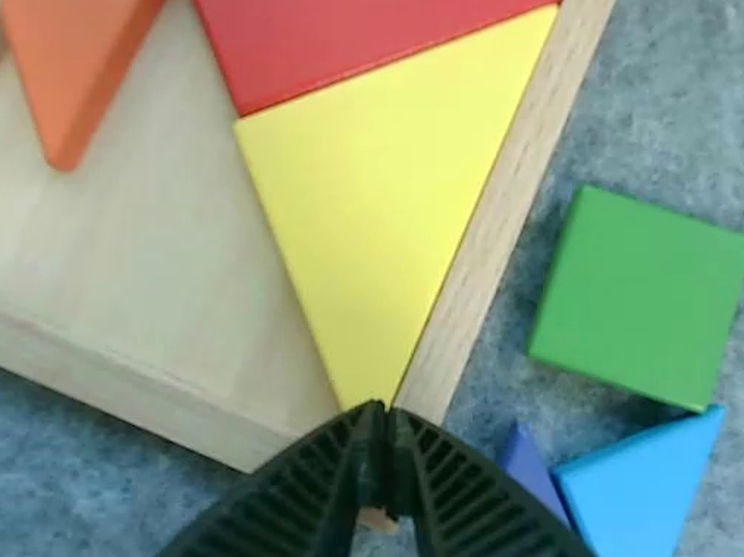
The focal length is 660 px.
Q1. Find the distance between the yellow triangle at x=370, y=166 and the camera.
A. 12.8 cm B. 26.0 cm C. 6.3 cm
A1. A. 12.8 cm

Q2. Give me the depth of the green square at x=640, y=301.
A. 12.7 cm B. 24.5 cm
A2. A. 12.7 cm

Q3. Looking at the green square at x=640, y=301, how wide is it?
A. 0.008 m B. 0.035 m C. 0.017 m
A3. B. 0.035 m

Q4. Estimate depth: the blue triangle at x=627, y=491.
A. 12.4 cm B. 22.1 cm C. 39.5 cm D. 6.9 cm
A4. A. 12.4 cm

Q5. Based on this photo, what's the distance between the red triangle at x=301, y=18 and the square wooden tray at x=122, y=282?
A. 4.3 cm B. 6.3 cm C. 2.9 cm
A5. B. 6.3 cm

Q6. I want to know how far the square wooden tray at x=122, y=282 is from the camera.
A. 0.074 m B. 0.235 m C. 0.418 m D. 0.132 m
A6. D. 0.132 m

